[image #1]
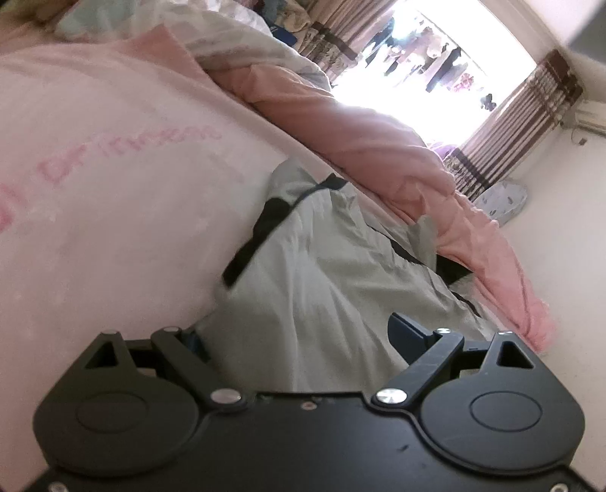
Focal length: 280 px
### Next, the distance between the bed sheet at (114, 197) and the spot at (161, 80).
257 mm

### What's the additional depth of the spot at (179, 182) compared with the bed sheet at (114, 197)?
52 mm

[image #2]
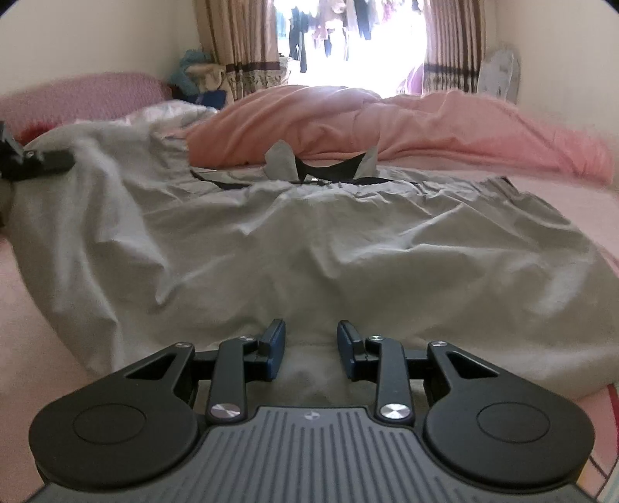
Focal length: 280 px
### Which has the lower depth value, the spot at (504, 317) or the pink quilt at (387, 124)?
The spot at (504, 317)

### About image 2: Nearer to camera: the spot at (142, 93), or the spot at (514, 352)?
The spot at (514, 352)

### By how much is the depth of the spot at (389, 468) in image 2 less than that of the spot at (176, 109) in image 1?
237 mm

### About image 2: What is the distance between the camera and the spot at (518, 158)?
527 mm

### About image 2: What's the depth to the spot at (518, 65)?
1302 mm

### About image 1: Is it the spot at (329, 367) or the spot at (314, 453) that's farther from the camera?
The spot at (329, 367)

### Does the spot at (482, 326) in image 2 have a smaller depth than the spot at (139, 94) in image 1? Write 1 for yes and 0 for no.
1

